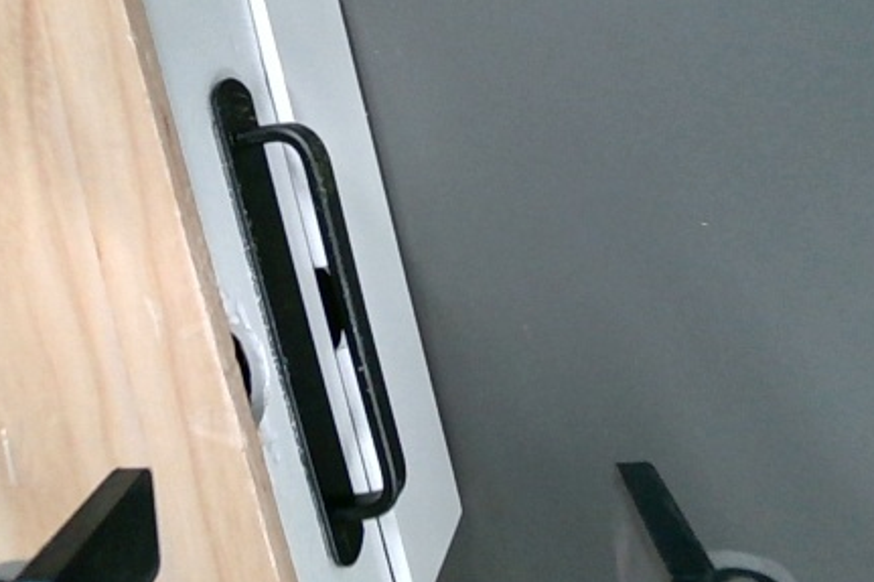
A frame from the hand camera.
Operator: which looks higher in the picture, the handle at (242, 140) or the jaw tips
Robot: The handle at (242, 140)
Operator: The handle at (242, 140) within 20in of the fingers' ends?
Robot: Yes
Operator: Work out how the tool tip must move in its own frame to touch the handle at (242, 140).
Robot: 2.5in to the left, 3.2in up and 5.6in forward
